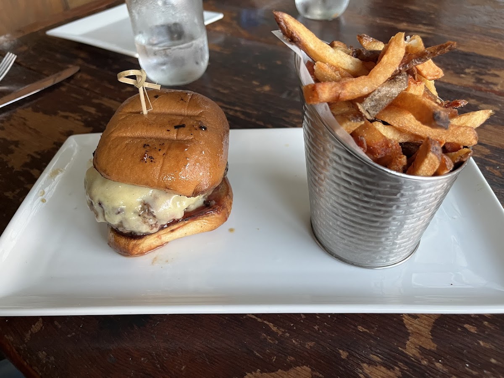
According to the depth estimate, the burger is 319 millimetres from the camera.
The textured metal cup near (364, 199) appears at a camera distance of 295 millimetres.
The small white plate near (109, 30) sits 596 millimetres from the camera.
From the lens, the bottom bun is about 348 millimetres away.
